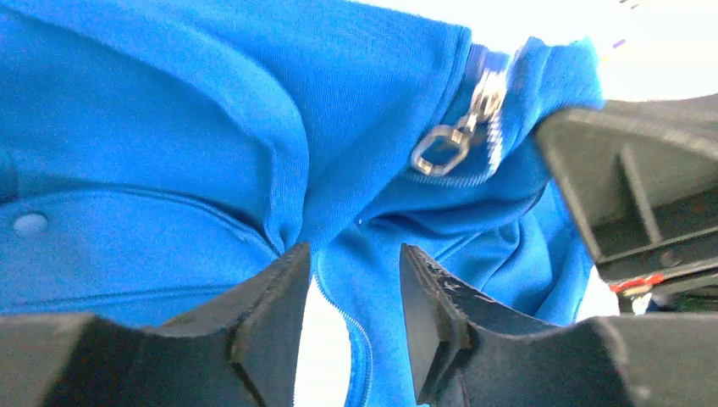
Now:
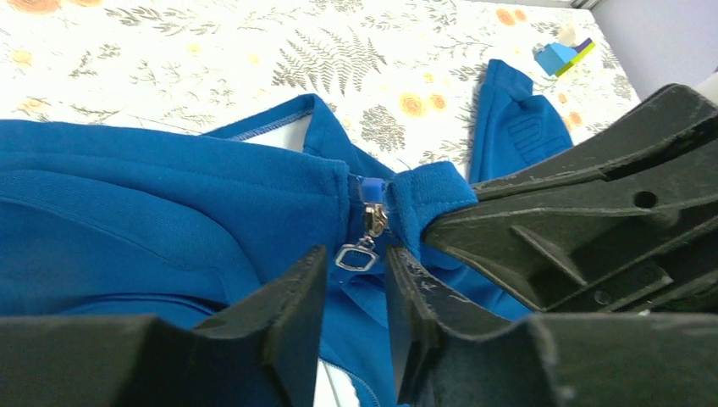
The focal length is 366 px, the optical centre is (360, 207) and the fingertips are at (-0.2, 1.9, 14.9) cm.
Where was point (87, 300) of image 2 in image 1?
[89, 186]
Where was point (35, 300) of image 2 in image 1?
[31, 175]
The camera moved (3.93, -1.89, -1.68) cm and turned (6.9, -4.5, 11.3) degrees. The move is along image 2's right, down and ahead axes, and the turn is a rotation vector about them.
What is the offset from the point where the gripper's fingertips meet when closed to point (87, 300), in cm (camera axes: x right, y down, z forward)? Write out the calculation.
In image 1: (89, 186)
Lens distortion: small
Corrected for the turn = (89, 186) rotated by (-6.9, 4.5, -11.3) degrees = (134, 278)
Parallax in x = 134 − 87 = 47 px
Pixels from centre = 134 − 360 = -226 px
Depth = (focal length × move right − pixels from centre × move ahead) / parallax = (366 × 3.93 − (-226) × (-1.68)) / 47 = (1438.38 − 379.68) / 47 = 1058.7 / 47 = 22.5 cm
Right of the camera ≈ -17.1 cm
Down from the camera ≈ 5.8 cm
Offset = (right, down, depth) − fingertips = (-17.1, 5.8, 22.5) − (-0.2, 1.9, 14.9) = (-16.9, 3.9, 7.6) cm
If I closed now, would that point be between the fingertips? no
